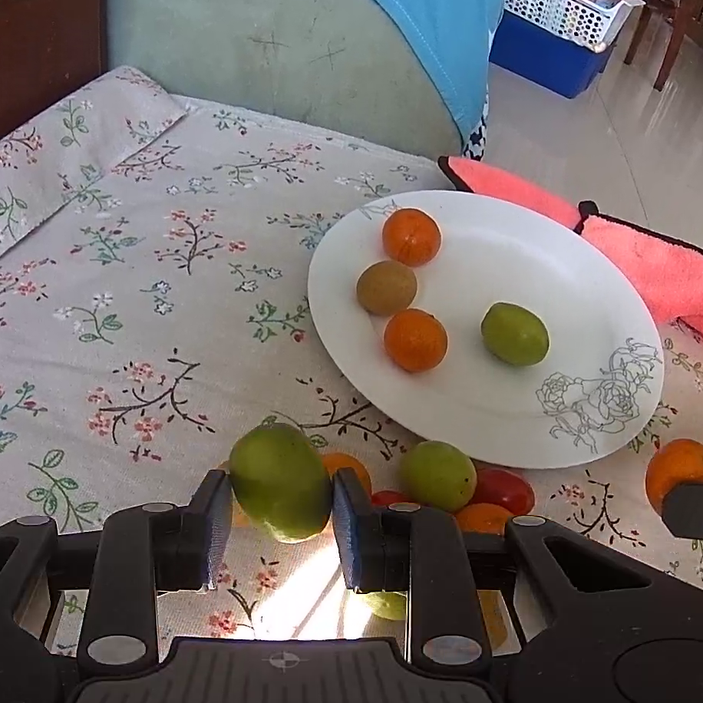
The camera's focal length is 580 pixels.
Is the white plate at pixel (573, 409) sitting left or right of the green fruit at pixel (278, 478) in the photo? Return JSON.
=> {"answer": "right"}
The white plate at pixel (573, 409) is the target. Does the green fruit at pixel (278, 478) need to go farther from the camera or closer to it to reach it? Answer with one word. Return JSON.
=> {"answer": "farther"}
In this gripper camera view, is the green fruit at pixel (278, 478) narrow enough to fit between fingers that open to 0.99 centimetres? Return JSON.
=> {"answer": false}
